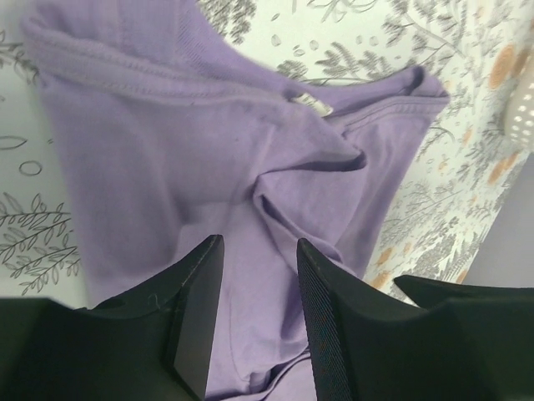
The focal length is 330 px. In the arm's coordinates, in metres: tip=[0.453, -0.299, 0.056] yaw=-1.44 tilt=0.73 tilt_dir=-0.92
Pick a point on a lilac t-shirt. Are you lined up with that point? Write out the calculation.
Lilac t-shirt: pixel (186, 142)
Spot straight below the gripper: (224, 216)
Offset right in the picture ≈ -0.017 m
Offset up in the picture ≈ 0.045 m
Picture right, in the arm's axes = (cos(yaw), sin(yaw)) = (cos(-1.44), sin(-1.44)) = (0.130, -0.991)
Picture up, in the arm's axes = (-sin(yaw), cos(yaw)) = (0.991, 0.130)
Move = offset right · picture right + offset up · picture up = -0.017 · (0.130, -0.991) + 0.045 · (0.991, 0.130) = (0.042, 0.023) m
New position = tip + move = (0.453, -0.299) + (0.042, 0.023) = (0.495, -0.276) m
Distance to move = √(0.042² + 0.023²) = 0.048 m
Lined up (within 0.02 m)? 0.048 ≥ 0.02, so no
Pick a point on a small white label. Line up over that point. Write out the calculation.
Small white label: pixel (304, 99)
Spot straight below the gripper: (224, 216)
Offset right in the picture ≈ 0.044 m
Offset up in the picture ≈ 0.054 m
Picture right, in the arm's axes = (cos(yaw), sin(yaw)) = (cos(-1.44), sin(-1.44)) = (0.130, -0.991)
Picture up, in the arm's axes = (-sin(yaw), cos(yaw)) = (0.991, 0.130)
Move = offset right · picture right + offset up · picture up = 0.044 · (0.130, -0.991) + 0.054 · (0.991, 0.130) = (0.059, -0.037) m
New position = tip + move = (0.453, -0.299) + (0.059, -0.037) = (0.512, -0.336) m
Distance to move = √(0.059² + (-0.037)²) = 0.070 m
Lined up before moving (within 0.02 m)? 0.070 ≥ 0.02, so no
